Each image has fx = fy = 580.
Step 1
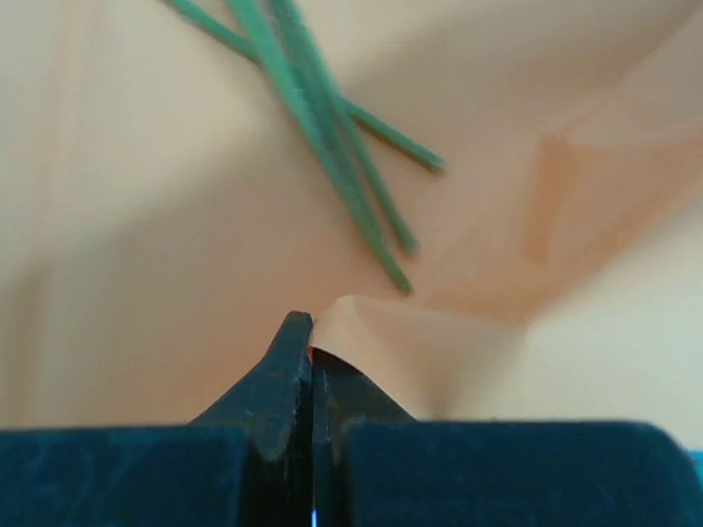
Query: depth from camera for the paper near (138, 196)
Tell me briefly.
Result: Close to 17.9 cm.
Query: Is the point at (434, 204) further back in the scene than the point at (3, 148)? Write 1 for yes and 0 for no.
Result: 1
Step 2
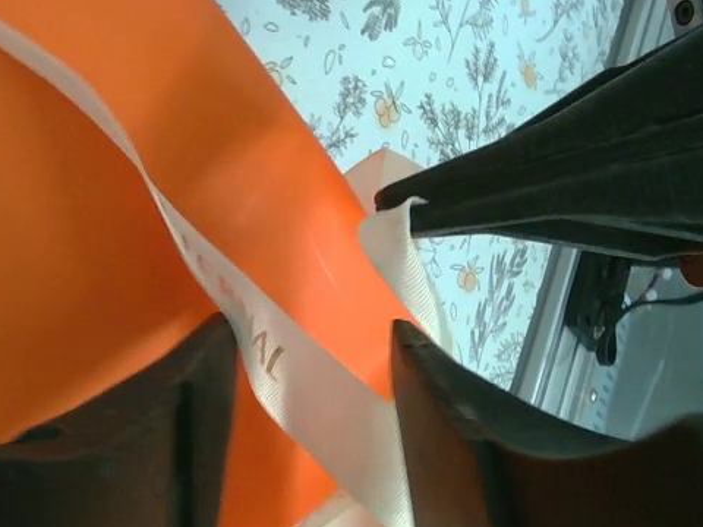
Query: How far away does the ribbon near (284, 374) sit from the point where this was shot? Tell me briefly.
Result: About 12.9 cm from the camera.
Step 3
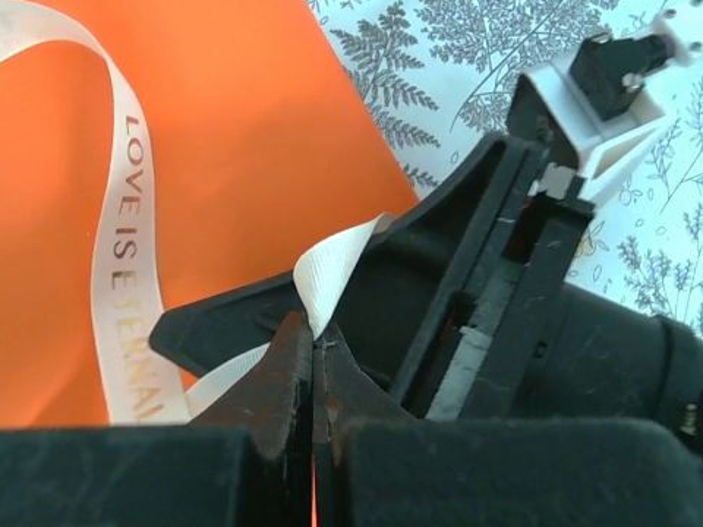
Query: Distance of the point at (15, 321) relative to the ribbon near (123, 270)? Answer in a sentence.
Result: I'd say 4.0 cm.
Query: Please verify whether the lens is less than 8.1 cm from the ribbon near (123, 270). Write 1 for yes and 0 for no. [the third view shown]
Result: 0
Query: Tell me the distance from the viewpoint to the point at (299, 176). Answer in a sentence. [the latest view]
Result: That's 23.6 cm.
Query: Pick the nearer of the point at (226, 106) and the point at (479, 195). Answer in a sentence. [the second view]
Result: I'd say the point at (479, 195).
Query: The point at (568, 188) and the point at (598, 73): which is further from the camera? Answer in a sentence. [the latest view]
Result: I'd go with the point at (598, 73).
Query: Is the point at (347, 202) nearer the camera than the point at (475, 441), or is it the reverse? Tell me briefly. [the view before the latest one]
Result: The point at (475, 441), it seems.
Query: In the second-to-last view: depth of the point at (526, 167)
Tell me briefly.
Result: Somewhere near 11.3 cm.
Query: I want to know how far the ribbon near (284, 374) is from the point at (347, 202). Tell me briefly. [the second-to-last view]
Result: approx 6.4 cm
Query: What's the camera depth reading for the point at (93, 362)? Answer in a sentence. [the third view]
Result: I'd estimate 19.6 cm.
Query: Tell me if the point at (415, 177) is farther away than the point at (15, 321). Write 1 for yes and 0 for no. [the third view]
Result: 1
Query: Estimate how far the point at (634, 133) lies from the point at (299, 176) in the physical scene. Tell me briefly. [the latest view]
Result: 12.1 cm or so.
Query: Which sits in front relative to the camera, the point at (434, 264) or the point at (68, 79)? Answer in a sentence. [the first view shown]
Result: The point at (68, 79) is closer to the camera.
